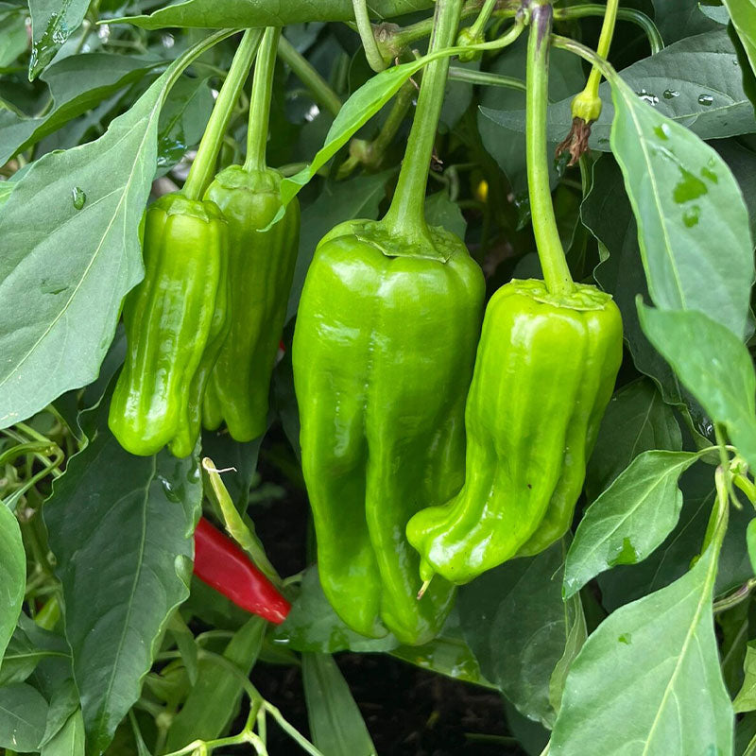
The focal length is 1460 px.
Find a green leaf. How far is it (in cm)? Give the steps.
Position in the image: (651, 677)
Endpoints: (594, 754), (723, 524)
Size in pixels = √((723 - 594)² + (754 - 524)²) = 264 px
Real size ≈ 5.0 cm
Depth = focal length · real size / size in pixels = 1460 · 5.0 / 264 = 27.7 cm
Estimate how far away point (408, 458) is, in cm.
32.4
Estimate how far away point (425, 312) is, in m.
0.298
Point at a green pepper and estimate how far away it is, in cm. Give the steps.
Position in the image: (180, 298)
Endpoints: (146, 453), (248, 29)
Size in pixels = √((248 - 146)² + (453 - 29)²) = 436 px
Real size ≈ 9.4 cm
Depth = focal length · real size / size in pixels = 1460 · 9.4 / 436 = 31.5 cm
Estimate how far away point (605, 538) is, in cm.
29.1
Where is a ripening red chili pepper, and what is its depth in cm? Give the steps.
Position in the image: (235, 575)
Endpoints: (195, 534), (283, 621)
Size in pixels = √((283 - 195)² + (621 - 534)²) = 124 px
Real size ≈ 3.3 cm
Depth = focal length · real size / size in pixels = 1460 · 3.3 / 124 = 38.9 cm
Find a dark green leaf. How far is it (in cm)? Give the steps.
Position in the image: (118, 567)
Endpoints: (98, 751), (107, 405)
Size in pixels = √((107 - 98)² + (751 - 405)²) = 346 px
Real size ≈ 8.2 cm
Depth = focal length · real size / size in pixels = 1460 · 8.2 / 346 = 34.6 cm
